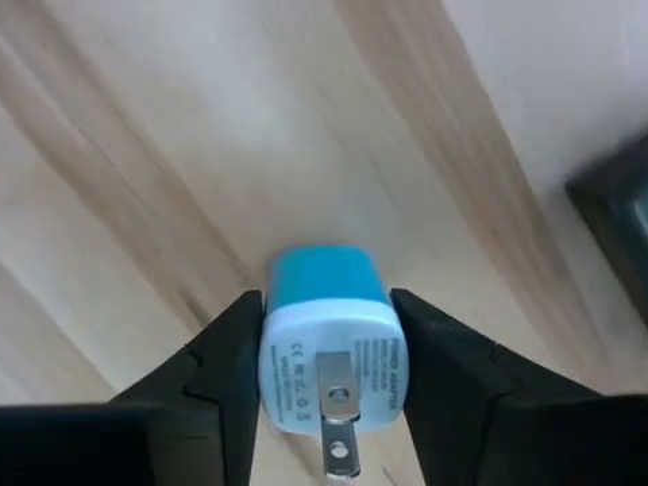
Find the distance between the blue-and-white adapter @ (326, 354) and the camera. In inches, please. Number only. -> 3.3
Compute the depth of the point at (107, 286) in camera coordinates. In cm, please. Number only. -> 12.6
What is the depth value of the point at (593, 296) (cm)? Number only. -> 12.7
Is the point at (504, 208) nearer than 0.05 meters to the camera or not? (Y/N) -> N.
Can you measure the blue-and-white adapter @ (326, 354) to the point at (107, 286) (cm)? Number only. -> 7.7
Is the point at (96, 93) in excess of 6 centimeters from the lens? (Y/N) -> Y.
